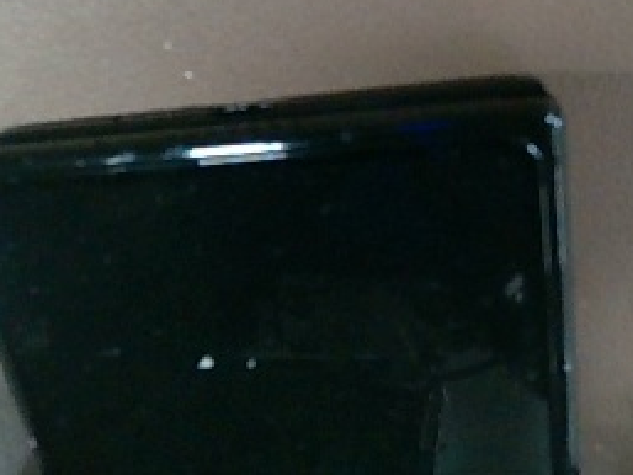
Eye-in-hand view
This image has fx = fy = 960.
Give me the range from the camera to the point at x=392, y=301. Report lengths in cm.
11.5 centimeters.
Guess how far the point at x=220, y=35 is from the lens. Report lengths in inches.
4.3 inches.
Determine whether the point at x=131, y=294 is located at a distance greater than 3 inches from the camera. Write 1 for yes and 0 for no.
1
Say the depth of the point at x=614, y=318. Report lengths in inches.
4.9 inches.
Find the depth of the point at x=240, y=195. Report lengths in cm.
11.0 centimeters.
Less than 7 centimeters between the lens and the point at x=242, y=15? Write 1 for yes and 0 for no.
0
